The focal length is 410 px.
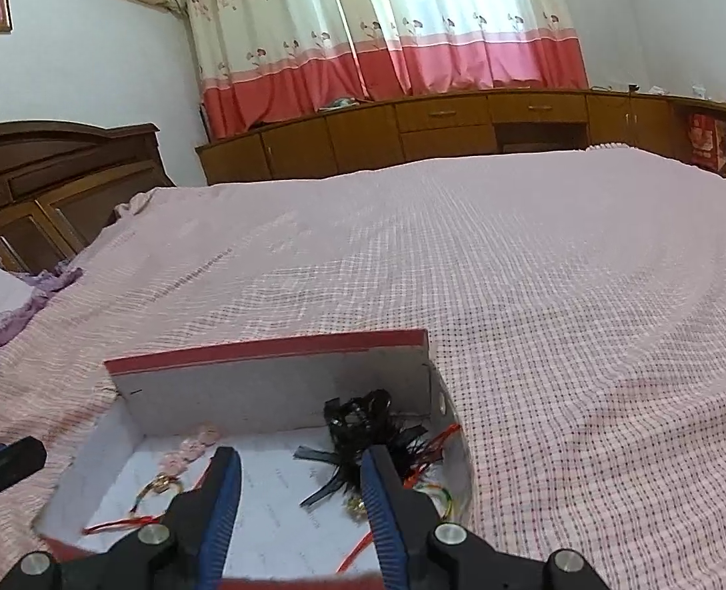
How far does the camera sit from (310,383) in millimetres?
297

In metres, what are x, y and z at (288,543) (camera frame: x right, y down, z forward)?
(-0.042, 0.152, 0.215)

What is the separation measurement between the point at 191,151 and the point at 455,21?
1.75 meters

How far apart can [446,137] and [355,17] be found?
89.7 cm

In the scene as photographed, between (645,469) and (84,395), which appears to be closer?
(645,469)

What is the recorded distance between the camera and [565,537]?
183mm

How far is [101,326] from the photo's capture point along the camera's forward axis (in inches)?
22.53

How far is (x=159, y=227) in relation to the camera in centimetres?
97.2

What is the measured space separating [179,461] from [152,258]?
0.67 m

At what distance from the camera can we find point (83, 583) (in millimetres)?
51

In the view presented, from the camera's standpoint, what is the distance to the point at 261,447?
30.1 centimetres

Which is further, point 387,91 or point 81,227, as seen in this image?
point 387,91

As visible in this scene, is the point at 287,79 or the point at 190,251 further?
the point at 287,79

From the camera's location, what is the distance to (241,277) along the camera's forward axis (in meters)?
0.63

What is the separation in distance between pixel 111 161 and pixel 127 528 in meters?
1.56

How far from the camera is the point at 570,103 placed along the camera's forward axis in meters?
1.86

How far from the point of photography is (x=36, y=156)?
0.96m

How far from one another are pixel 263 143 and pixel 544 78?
171.1 centimetres

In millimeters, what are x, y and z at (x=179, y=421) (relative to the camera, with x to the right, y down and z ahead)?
(-160, 109, 320)

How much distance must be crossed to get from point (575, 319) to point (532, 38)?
2439 millimetres

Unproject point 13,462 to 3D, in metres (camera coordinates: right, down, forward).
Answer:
(-0.161, 0.073, 0.126)

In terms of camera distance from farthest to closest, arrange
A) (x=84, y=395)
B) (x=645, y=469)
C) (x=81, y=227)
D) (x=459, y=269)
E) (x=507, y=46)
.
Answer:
(x=507, y=46) → (x=81, y=227) → (x=459, y=269) → (x=84, y=395) → (x=645, y=469)

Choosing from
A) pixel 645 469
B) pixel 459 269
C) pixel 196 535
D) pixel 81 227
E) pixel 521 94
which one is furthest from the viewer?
pixel 521 94
